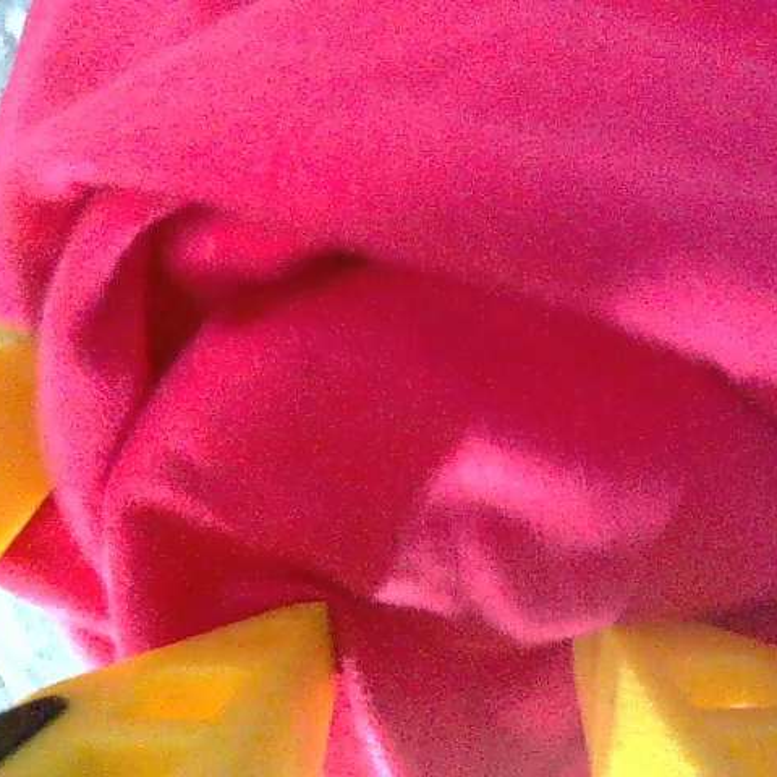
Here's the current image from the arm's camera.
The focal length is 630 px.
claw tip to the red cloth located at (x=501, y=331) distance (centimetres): 4.5
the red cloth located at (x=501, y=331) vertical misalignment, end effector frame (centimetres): up 4.3
